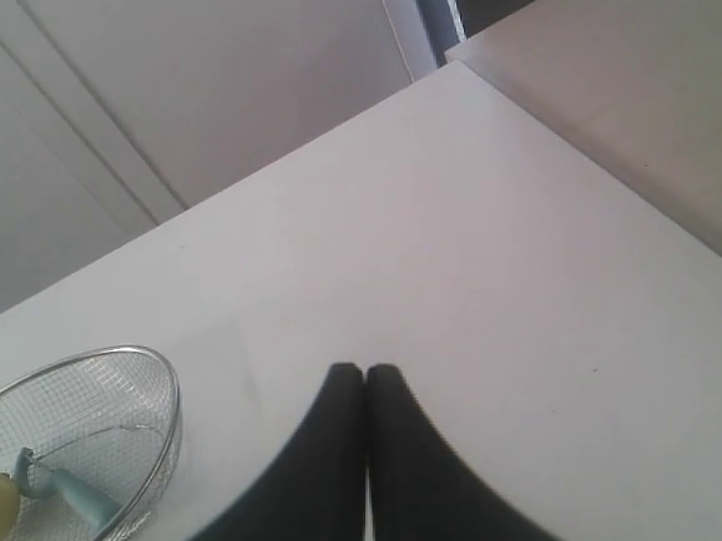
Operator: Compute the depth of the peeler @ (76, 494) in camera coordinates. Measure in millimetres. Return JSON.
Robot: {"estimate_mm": 549}
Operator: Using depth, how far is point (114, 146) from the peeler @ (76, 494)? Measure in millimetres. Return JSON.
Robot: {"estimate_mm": 714}
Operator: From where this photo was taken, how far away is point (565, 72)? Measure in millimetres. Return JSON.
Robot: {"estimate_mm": 691}
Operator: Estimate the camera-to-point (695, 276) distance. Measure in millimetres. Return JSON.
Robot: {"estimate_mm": 459}
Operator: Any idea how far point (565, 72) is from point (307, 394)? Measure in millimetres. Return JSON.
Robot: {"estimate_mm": 459}
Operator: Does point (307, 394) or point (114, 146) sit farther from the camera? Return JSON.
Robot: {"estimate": "point (114, 146)"}
